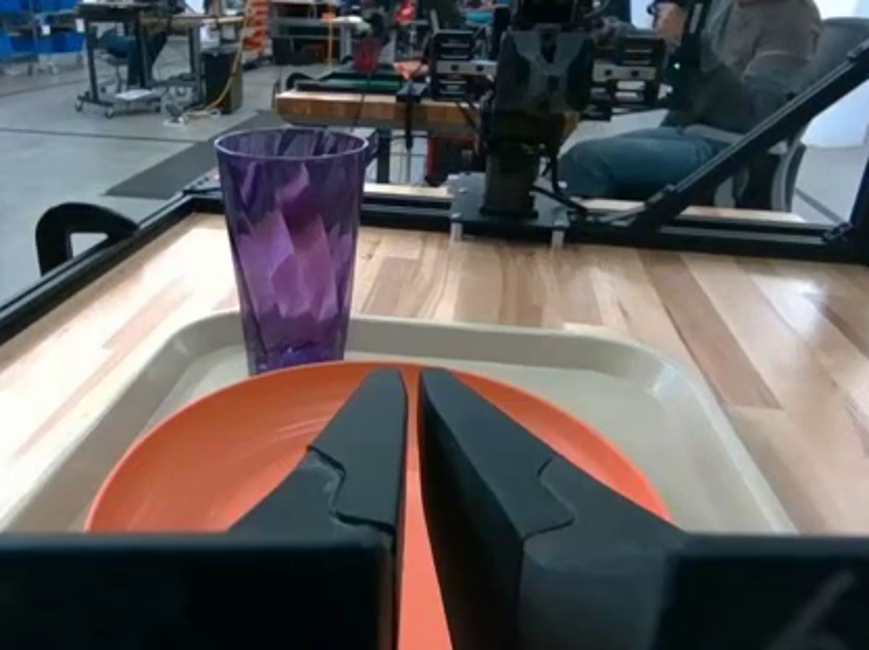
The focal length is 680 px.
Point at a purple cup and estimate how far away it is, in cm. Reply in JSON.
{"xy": [292, 167], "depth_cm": 35.9}
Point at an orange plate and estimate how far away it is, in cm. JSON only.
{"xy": [215, 457], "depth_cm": 32.9}
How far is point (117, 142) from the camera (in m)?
4.681
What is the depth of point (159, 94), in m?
5.322
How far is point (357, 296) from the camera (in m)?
0.582
